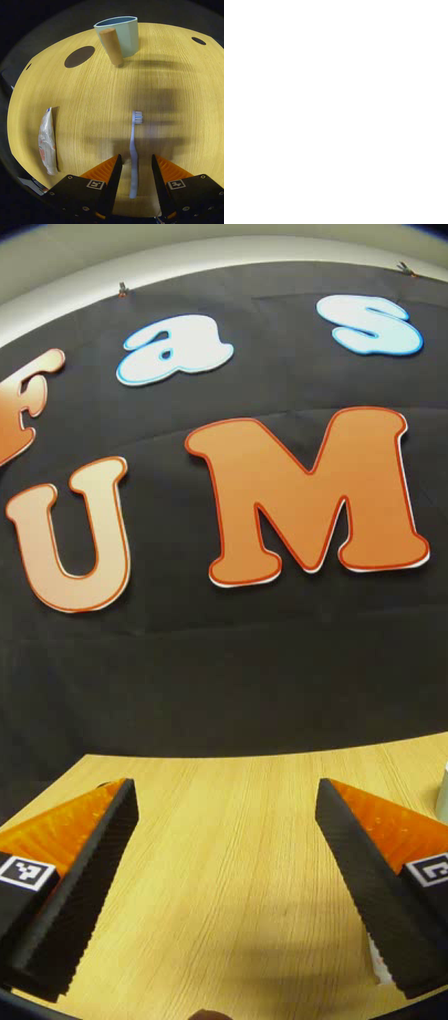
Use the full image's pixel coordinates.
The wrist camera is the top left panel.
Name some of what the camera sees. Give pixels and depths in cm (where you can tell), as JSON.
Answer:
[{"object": "pale toothbrush", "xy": [133, 149], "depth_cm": 12.9}, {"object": "dark round coaster", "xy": [79, 56], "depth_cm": 22.0}, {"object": "toothpaste tube", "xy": [47, 144]}, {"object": "wooden desktop", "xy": [191, 118], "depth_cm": 11.6}, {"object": "light blue cup", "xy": [123, 32]}]

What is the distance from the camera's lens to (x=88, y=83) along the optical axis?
0.595 ft

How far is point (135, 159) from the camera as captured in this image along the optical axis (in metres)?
0.124

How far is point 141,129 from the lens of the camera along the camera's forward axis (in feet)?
0.444

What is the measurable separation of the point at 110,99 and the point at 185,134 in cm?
13.3

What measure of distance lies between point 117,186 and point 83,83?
0.641 feet

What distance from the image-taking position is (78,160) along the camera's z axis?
5.99 inches

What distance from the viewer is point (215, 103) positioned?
105mm

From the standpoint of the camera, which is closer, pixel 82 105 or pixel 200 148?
pixel 200 148

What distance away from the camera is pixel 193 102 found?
0.393 feet

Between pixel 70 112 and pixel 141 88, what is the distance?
5.23 inches

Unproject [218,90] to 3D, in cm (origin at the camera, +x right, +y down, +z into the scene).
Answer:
(20.3, -5.3, 10.6)

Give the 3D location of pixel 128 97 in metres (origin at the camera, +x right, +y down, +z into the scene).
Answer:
(0.025, -0.026, 0.152)

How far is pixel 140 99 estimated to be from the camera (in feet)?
0.479

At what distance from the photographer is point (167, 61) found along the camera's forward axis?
150 millimetres

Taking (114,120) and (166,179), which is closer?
(166,179)

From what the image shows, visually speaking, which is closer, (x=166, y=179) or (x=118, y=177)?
(x=166, y=179)

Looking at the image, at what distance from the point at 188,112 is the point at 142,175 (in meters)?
0.133
